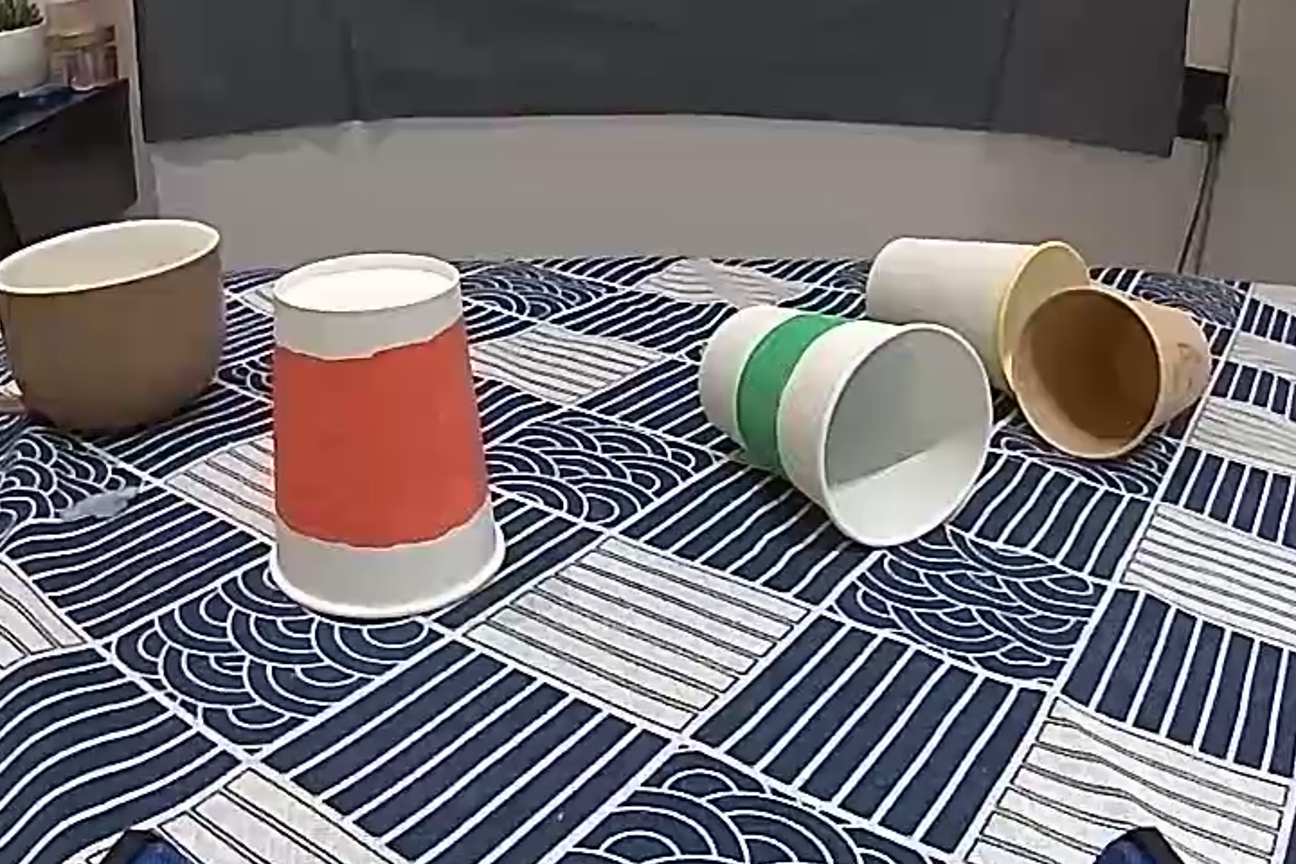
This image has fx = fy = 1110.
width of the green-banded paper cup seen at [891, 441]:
101 mm
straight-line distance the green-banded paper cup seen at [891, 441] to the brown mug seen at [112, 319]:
294 mm
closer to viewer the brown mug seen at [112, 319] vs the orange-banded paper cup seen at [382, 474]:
the orange-banded paper cup
